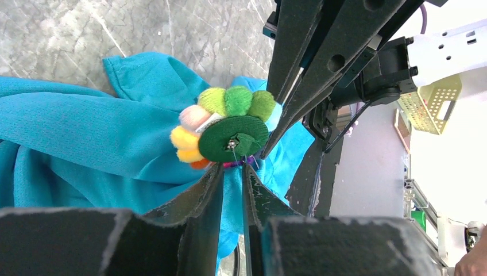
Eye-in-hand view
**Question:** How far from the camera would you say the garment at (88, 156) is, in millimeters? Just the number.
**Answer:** 159

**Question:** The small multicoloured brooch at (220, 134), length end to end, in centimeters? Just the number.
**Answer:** 6.5

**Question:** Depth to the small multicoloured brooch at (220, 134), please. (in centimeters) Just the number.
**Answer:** 13.5

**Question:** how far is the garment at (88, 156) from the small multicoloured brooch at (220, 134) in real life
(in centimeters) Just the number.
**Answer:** 9.2

